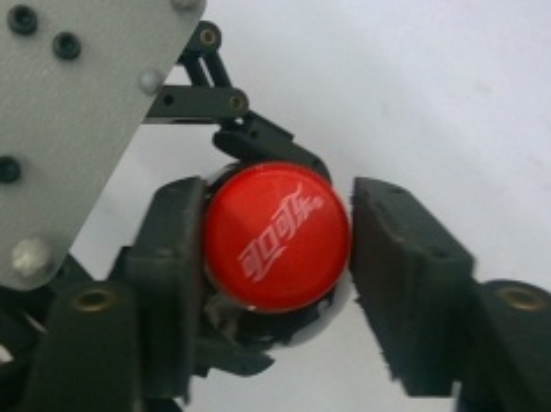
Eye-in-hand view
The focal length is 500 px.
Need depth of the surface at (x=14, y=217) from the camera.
0.106 meters
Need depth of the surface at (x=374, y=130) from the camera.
0.329 meters
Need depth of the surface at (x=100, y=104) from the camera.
0.109 meters
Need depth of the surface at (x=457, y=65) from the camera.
0.337 meters
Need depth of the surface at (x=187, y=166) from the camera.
0.319 meters
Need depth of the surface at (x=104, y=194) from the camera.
0.313 meters
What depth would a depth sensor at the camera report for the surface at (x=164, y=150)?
0.319 meters
